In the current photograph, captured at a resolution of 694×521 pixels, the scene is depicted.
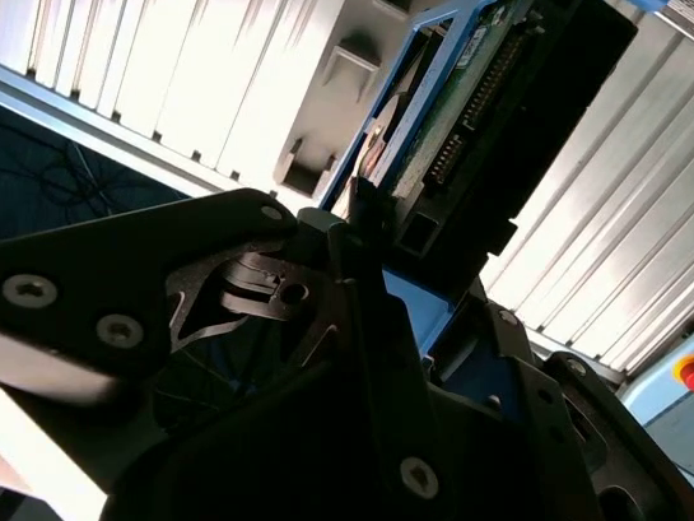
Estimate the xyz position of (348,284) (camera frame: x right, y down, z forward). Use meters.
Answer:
(0.000, 0.005, 0.101)

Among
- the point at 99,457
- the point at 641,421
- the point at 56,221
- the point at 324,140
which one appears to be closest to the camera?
the point at 99,457

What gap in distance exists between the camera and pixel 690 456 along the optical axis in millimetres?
571

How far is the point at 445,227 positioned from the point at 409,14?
1.119ft

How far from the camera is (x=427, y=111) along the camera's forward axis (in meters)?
0.152

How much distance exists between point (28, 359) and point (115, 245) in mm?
25

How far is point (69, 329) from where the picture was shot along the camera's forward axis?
0.223 feet

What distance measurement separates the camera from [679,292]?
51.1cm

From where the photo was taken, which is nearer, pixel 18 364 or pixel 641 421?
pixel 18 364

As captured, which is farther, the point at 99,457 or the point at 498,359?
the point at 498,359

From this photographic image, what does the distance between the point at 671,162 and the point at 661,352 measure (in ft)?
0.712

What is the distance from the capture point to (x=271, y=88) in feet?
1.472

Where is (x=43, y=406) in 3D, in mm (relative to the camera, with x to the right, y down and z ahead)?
(-40, 20, 67)

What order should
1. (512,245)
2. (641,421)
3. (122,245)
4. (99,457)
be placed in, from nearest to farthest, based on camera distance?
(99,457) → (122,245) → (512,245) → (641,421)

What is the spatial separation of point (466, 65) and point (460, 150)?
30mm

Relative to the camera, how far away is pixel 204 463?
0.208 ft

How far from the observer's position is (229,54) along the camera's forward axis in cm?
43.8

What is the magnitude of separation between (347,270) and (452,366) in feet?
0.140

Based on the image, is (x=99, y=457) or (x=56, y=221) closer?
(x=99, y=457)

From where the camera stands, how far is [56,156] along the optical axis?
54.51 inches

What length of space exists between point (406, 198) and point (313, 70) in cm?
34.5

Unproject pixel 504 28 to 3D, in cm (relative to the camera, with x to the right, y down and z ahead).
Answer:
(3.6, -5.3, 11.5)

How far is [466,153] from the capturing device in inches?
4.70
